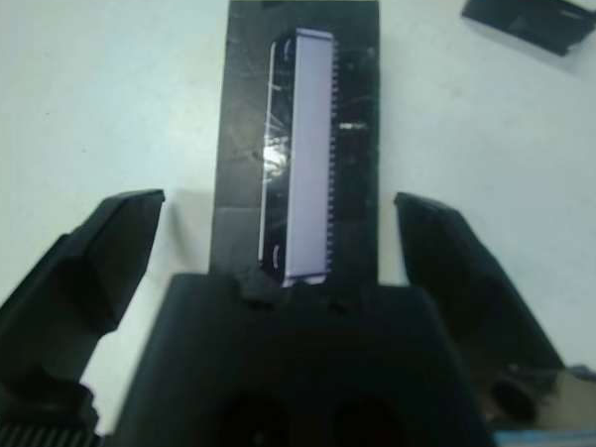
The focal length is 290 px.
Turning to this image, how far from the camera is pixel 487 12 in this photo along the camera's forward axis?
0.129 meters

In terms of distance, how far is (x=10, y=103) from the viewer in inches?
4.91

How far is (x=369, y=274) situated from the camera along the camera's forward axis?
97 mm

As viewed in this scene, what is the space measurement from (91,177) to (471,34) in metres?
0.179

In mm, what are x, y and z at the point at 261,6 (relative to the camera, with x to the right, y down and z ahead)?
(-14, -80, 108)

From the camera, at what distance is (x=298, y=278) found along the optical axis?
0.312 ft

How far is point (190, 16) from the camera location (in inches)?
5.25

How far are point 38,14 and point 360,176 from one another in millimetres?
175

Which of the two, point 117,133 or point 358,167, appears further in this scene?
point 117,133

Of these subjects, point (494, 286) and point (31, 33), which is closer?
point (494, 286)

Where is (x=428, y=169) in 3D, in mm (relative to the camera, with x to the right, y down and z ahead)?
(55, -23, 127)

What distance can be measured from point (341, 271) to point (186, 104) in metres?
0.099

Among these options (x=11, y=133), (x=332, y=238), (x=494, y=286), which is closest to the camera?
(x=494, y=286)

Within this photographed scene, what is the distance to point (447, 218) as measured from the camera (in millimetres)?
86

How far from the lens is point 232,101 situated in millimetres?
104

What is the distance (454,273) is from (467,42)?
11.3cm

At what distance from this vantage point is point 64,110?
4.94 inches

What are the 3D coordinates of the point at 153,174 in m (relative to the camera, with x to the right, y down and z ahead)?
(-0.063, -0.021, 0.124)

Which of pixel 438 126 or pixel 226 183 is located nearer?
pixel 226 183

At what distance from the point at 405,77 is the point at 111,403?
18.5cm

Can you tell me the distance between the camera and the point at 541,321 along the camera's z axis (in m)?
0.120

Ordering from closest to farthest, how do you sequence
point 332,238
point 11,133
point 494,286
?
point 494,286 → point 332,238 → point 11,133

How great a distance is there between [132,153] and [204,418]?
120 mm
